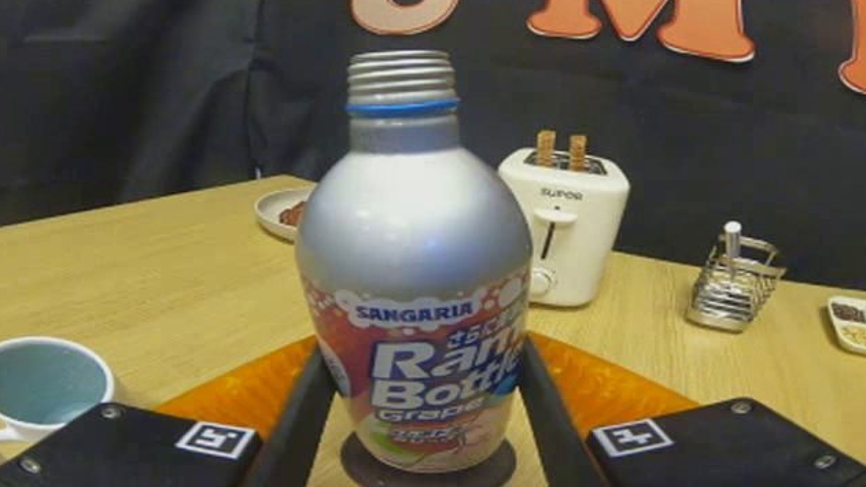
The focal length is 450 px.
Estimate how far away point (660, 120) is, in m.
0.645
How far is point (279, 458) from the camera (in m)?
0.077
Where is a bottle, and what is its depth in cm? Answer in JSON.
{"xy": [411, 228], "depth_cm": 9.8}
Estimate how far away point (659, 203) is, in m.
0.674
